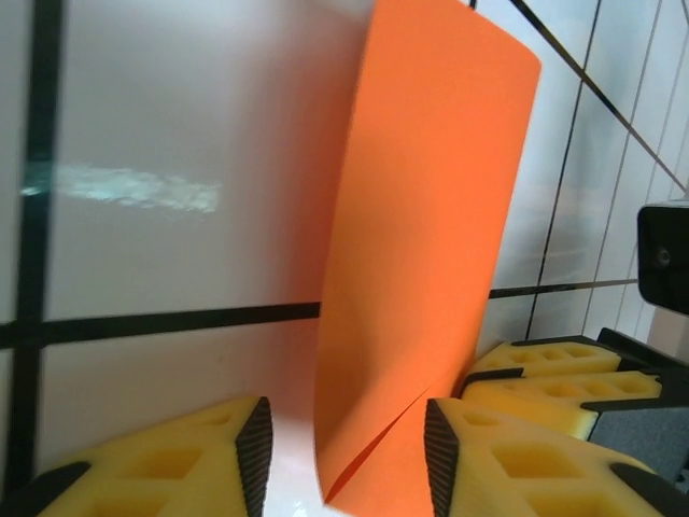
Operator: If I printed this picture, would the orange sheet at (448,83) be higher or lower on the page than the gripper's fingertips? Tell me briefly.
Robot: In the picture, the orange sheet at (448,83) appears higher than the gripper's fingertips.
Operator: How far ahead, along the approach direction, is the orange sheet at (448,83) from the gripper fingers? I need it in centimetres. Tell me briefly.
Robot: 4.3 centimetres along the approach axis.
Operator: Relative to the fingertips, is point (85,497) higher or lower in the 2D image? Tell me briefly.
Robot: In the 2D image, point (85,497) appears lower than the fingertips.
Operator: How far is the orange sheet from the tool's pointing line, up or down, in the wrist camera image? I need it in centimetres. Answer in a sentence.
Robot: Nudge it 6.5 centimetres up.
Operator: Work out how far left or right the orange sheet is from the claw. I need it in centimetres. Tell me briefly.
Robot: Best guess: 2.4 centimetres to the right.
